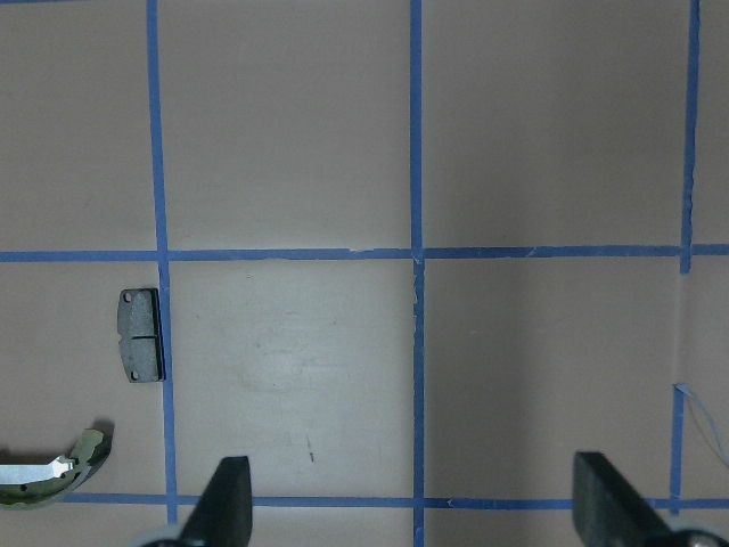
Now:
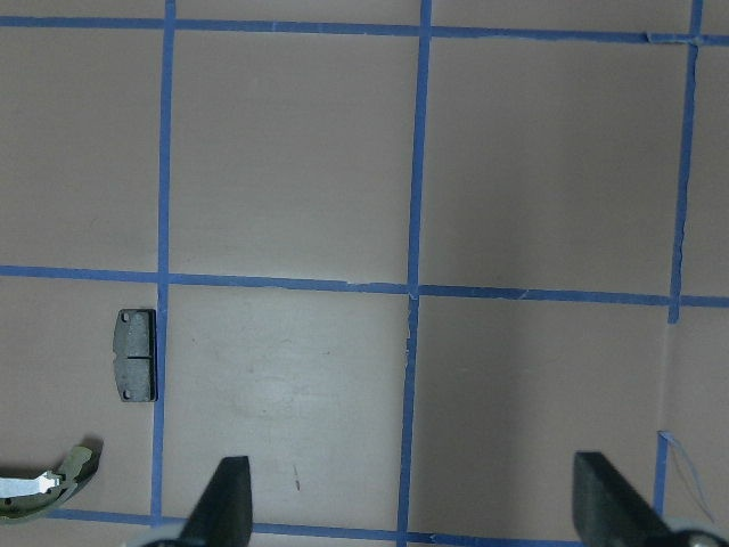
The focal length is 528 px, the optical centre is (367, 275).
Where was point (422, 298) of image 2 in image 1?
[427, 261]
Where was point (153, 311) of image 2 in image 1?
[155, 290]
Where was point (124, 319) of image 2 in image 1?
[126, 300]
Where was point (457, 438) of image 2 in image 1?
[469, 401]
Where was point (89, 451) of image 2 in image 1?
[100, 434]
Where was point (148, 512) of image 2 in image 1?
[164, 491]
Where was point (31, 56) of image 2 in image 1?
[13, 35]
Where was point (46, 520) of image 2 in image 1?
[62, 504]
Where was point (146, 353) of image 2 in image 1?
[151, 333]
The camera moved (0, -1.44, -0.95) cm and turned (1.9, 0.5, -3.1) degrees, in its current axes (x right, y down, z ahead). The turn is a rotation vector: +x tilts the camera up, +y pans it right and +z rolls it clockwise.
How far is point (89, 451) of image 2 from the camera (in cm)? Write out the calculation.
In image 1: (100, 434)
Lens distortion: small
With the camera's turn undone = (100, 434) rotated by (-1.9, -0.5, 3.1) degrees = (83, 439)
Disparity in y = 439 - 451 = -12 px
Pixels from centre = 439 - 275 = 164 px
Depth = (focal length × move down - pixels from centre × move ahead) / disparity = (528 × (-1.44) - 164 × (-0.95)) / (-12) = (-760.32 - (-155.8)) / (-12) = -604.52 / (-12) = 50.4 cm
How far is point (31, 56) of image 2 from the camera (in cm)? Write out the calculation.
In image 1: (13, 35)
Lens distortion: small
With the camera's turn undone = (13, 35) rotated by (-1.9, -0.5, 3.1) degrees = (25, 36)
Disparity in y = 36 - 56 = -20 px
Pixels from centre = 36 - 275 = -239 px
Depth = (focal length × move down - pixels from centre × move ahead) / disparity = (528 × (-1.44) - (-239) × (-0.95)) / (-20) = (-760.32 - 227.05) / (-20) = -987.37 / (-20) = 49.4 cm
